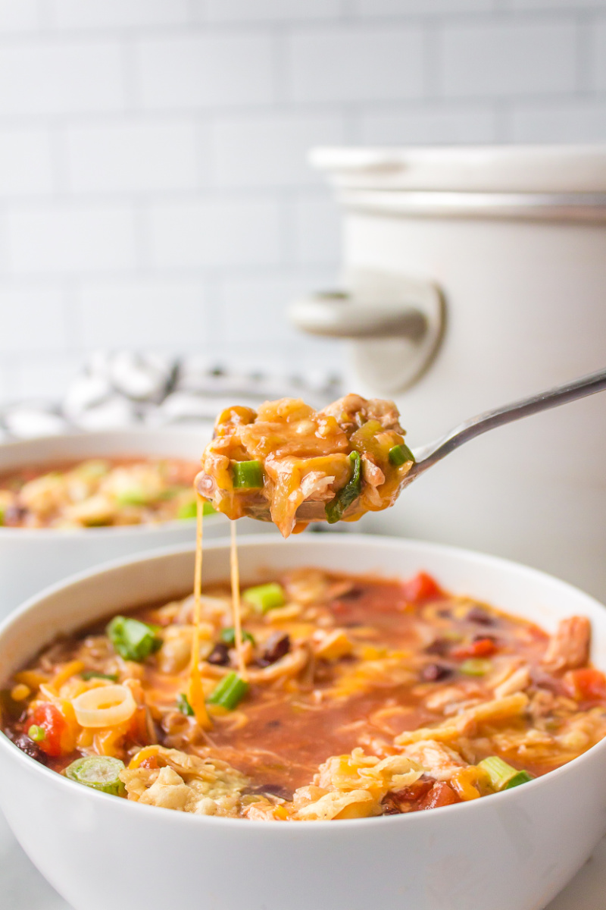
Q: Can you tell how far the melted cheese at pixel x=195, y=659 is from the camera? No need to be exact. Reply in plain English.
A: It's 40cm away.
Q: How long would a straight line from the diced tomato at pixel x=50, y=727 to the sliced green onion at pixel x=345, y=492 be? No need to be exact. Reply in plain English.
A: About 10cm.
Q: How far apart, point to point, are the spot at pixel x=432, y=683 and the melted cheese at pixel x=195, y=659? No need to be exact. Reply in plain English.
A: About 7cm, straight-line.
